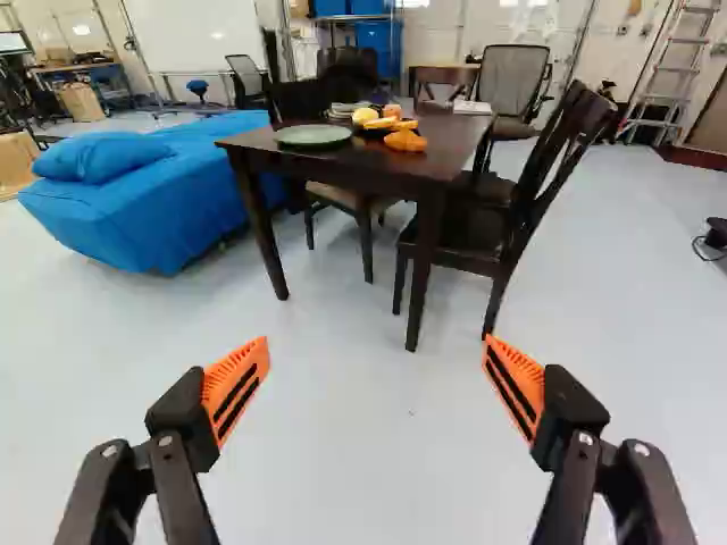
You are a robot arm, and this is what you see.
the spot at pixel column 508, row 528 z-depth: 27.7 inches
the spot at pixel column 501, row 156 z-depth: 125.8 inches
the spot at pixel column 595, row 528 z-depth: 26.9 inches
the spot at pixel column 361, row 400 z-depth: 38.0 inches
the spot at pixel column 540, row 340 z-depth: 45.9 inches
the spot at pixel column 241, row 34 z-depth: 143.0 inches
